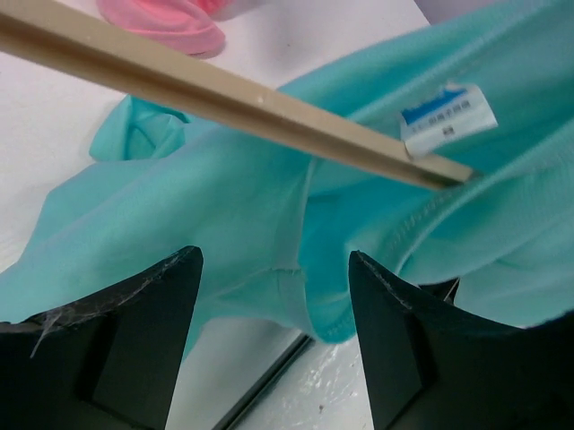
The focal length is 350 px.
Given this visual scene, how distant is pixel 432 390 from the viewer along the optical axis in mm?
64

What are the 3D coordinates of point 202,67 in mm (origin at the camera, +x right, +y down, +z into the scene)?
(-20, -36, 83)

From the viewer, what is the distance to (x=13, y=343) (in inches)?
1.96

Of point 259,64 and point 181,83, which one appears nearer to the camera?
point 181,83

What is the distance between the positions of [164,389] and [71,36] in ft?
0.323

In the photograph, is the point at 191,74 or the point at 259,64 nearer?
the point at 191,74

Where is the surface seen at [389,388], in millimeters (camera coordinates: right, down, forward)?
(26, 43, 88)

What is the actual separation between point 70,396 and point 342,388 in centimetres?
29.8

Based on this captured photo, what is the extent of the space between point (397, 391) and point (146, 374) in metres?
0.066

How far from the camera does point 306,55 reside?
415 millimetres

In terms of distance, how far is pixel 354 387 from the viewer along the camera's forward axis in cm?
32.6

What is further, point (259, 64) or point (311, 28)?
point (311, 28)

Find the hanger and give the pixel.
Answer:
(224, 94)

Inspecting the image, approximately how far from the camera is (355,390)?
1.070ft

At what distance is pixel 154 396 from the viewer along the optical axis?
10.1 centimetres

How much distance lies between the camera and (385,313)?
92 millimetres

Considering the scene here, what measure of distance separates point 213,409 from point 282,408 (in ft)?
0.193

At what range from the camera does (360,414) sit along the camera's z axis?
0.323 metres
